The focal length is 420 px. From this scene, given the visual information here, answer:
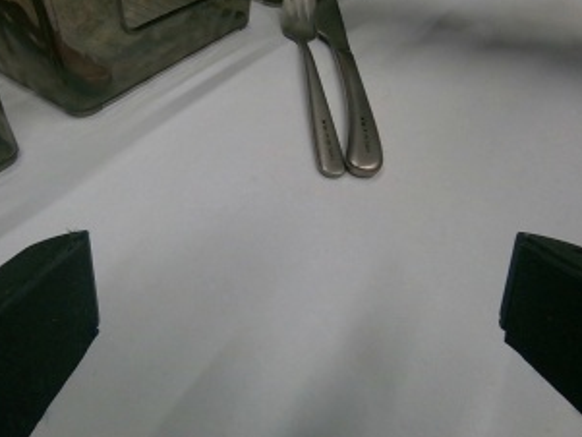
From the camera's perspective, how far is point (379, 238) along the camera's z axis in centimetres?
18.2

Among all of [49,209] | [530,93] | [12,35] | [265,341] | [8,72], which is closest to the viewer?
[265,341]

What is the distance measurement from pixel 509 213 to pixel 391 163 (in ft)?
0.195

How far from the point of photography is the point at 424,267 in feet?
0.577

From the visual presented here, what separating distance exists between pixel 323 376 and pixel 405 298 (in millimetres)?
47

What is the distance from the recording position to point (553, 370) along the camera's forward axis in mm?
80

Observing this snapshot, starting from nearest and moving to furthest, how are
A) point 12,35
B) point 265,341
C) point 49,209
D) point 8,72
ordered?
1. point 265,341
2. point 49,209
3. point 12,35
4. point 8,72

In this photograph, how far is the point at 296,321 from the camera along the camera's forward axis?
5.90 inches

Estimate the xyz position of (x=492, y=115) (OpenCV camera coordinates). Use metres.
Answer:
(0.121, -0.062, 0.261)

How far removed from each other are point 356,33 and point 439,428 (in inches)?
10.35

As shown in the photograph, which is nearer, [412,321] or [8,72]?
[412,321]

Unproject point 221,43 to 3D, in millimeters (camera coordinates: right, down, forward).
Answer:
(-45, -113, 269)

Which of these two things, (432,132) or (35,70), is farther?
(432,132)

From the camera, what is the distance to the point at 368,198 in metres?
0.197

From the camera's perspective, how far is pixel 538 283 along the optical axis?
0.081m

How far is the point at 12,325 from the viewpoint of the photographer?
0.193 feet

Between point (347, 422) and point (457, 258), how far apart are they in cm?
8.7

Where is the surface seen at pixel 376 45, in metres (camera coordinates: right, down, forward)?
(0.059, -0.121, 0.298)

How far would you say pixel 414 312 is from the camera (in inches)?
6.34

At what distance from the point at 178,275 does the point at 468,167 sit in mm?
158

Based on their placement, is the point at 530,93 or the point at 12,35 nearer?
the point at 12,35

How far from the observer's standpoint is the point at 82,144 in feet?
0.627

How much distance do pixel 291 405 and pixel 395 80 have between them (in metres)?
0.212
